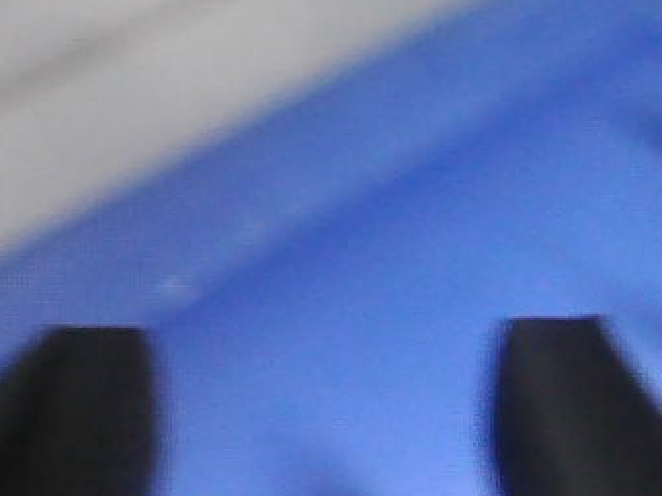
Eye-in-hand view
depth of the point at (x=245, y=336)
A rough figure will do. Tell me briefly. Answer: 27 cm from the camera.
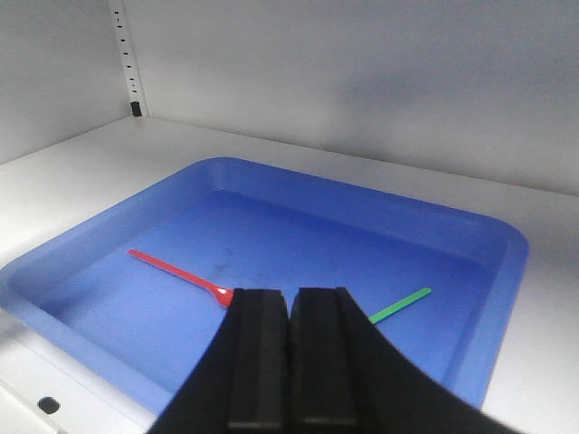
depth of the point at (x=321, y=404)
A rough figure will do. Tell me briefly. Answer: 8 cm from the camera.
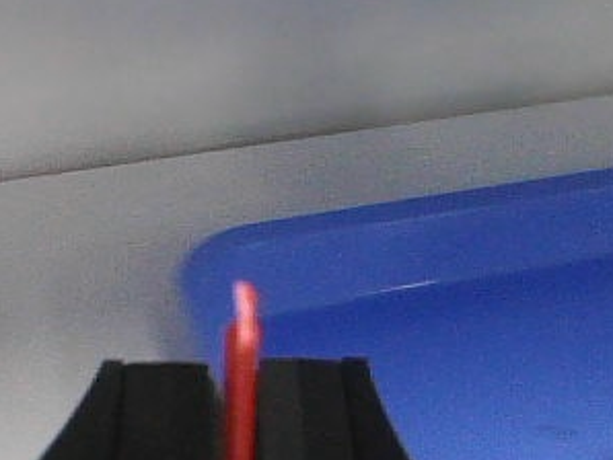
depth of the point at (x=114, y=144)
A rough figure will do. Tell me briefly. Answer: 51 cm from the camera.
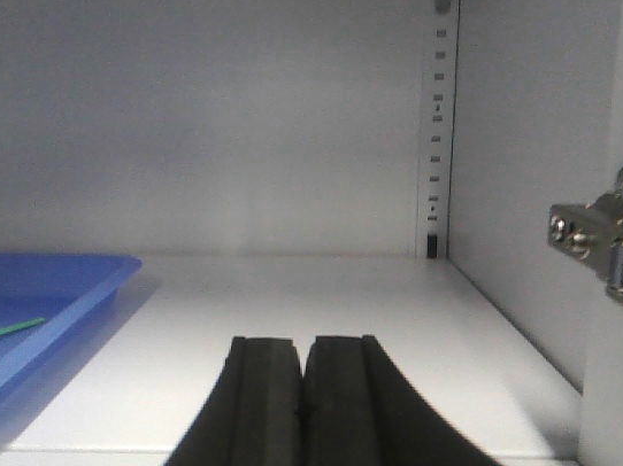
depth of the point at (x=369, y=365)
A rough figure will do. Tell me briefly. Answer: 11 cm from the camera.
